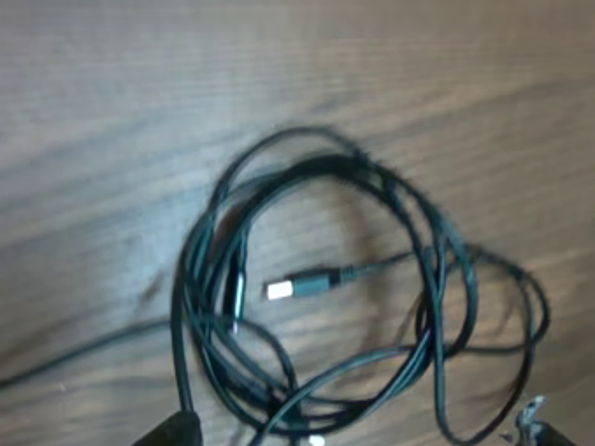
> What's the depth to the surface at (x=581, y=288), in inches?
Approximately 14.7 inches
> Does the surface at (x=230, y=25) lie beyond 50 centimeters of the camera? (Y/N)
N
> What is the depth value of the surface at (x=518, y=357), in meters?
Approximately 0.353 meters
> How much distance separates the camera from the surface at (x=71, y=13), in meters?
Approximately 0.293 meters
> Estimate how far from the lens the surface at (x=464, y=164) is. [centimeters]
Approximately 35.3 centimeters
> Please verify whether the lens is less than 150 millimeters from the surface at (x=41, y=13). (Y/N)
N
